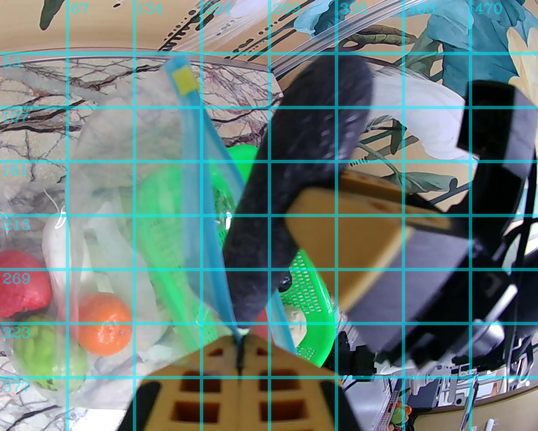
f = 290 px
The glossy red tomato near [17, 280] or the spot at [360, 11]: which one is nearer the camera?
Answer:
glossy red tomato near [17, 280]
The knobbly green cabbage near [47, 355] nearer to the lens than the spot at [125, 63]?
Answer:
yes
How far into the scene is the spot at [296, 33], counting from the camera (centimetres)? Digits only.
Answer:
63
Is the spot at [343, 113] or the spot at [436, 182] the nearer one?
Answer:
spot at [343, 113]
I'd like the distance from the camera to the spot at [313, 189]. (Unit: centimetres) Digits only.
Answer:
10
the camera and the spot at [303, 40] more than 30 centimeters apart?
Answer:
yes
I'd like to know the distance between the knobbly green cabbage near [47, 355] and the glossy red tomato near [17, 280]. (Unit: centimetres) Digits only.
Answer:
7
